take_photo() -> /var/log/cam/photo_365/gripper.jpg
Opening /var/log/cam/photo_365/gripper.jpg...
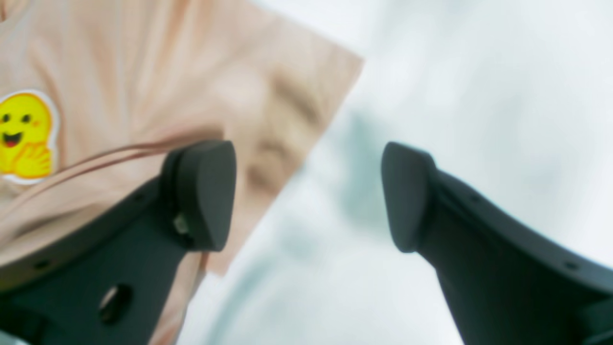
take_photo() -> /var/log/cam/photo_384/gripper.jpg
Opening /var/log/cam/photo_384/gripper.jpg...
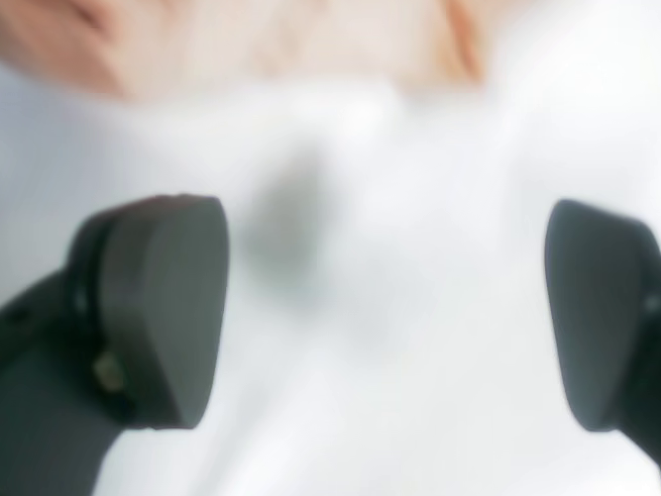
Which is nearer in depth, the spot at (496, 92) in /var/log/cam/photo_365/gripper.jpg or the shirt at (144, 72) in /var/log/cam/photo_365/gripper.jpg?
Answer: The spot at (496, 92) in /var/log/cam/photo_365/gripper.jpg.
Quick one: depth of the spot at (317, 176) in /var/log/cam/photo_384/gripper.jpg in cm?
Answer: 25.6 centimeters.
